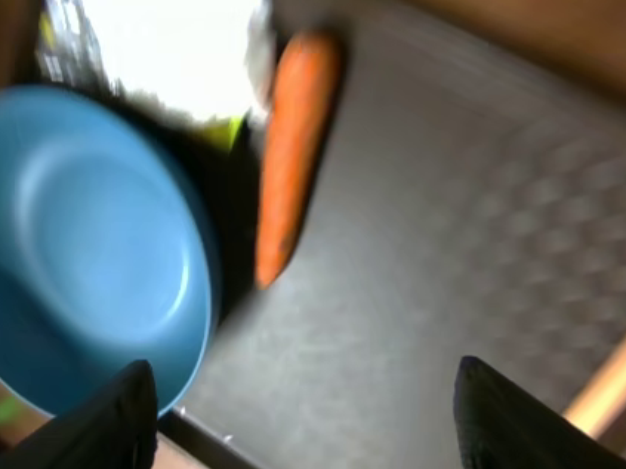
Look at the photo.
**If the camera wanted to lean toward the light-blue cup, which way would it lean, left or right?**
Left

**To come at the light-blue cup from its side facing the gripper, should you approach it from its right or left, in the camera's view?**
Right

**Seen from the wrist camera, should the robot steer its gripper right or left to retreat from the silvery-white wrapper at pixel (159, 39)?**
Right

